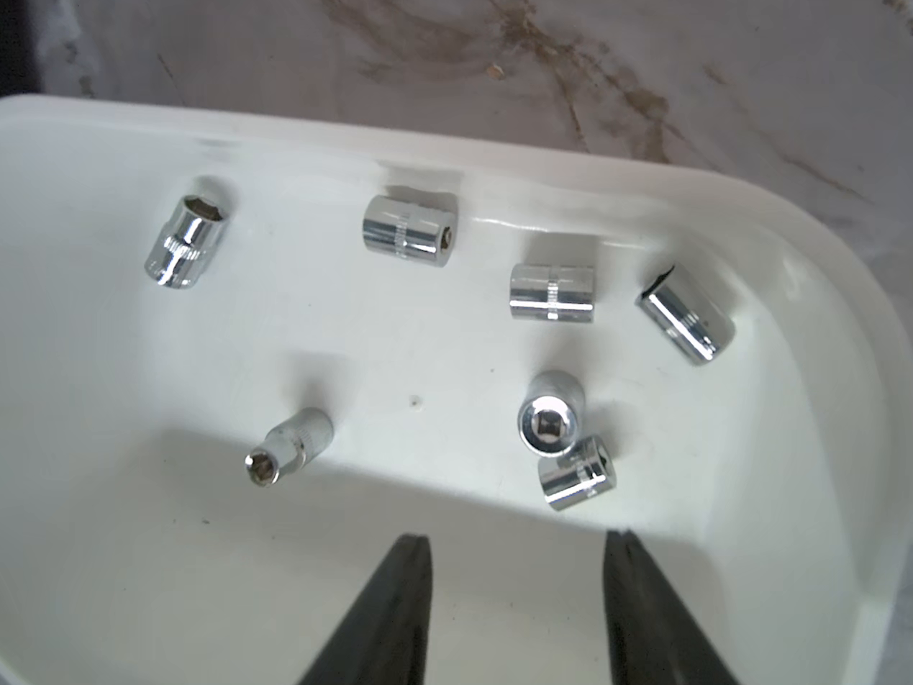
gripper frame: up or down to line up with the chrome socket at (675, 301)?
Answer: up
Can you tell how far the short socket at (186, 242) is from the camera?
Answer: 16.9 centimeters
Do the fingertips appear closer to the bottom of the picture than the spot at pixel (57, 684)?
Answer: no
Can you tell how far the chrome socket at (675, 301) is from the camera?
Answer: 13.8 centimeters
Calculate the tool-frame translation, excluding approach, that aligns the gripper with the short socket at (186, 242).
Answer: 11.8 centimeters to the left, 2.4 centimeters up
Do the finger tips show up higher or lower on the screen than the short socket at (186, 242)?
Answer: lower
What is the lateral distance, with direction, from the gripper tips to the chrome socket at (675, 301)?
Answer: 4.3 centimeters to the right
